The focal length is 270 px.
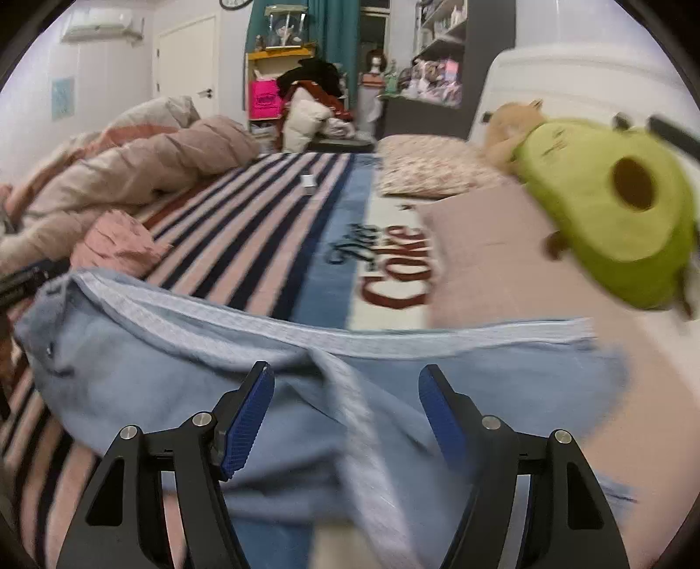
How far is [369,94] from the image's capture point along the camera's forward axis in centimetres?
212.7

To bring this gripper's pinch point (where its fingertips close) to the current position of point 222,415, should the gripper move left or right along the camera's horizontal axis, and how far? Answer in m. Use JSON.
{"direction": "left", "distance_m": 0.039}

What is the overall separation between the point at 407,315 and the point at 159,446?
0.958 feet

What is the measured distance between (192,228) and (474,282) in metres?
0.530

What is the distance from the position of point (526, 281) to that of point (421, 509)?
255mm

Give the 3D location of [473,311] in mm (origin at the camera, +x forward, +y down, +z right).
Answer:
(257, 15, 135)

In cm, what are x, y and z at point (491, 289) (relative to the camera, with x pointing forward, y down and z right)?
(26.3, -0.9, 16.2)

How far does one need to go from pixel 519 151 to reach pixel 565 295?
31.6cm

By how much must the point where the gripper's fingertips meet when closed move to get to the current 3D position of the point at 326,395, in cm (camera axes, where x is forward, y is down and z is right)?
(8.5, 4.5, -1.6)

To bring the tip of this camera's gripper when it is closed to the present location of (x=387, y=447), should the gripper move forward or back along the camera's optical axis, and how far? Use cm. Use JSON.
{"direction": "forward", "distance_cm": 5.2}

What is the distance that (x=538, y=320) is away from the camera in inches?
8.10

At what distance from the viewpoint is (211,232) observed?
0.478 m

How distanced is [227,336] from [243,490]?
0.171 m

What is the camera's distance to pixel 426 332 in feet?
0.825

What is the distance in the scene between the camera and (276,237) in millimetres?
459

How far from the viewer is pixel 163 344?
10.03 inches

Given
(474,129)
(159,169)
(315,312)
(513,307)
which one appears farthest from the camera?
(474,129)

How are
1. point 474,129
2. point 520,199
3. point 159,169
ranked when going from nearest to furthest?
point 520,199
point 159,169
point 474,129

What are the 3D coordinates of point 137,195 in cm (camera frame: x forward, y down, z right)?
(51.4, -26.7, -54.3)

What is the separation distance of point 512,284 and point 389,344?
0.510 feet

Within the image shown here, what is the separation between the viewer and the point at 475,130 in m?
0.937

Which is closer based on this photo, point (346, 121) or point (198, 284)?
point (198, 284)

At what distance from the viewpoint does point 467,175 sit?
57.9cm

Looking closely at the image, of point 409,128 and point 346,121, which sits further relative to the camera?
point 346,121

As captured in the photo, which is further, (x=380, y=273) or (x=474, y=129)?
(x=474, y=129)

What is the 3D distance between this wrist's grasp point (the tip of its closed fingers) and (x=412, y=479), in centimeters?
10.2

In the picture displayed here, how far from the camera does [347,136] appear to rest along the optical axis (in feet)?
5.082
